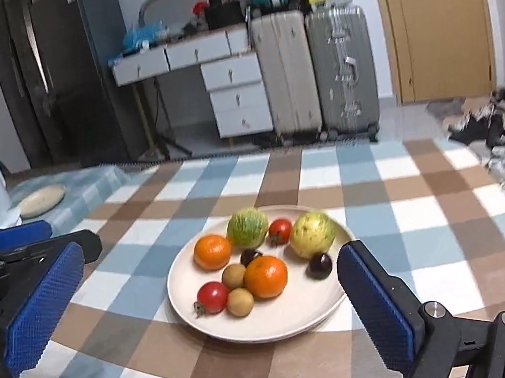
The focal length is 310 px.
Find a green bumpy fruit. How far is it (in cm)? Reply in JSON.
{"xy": [247, 227], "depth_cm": 34.4}
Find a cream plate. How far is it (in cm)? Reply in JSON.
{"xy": [306, 302], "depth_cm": 26.1}
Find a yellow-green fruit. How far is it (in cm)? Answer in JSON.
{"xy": [312, 231], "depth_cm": 29.6}
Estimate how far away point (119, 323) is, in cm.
29.4
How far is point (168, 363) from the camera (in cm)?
23.5
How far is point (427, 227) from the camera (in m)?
0.293
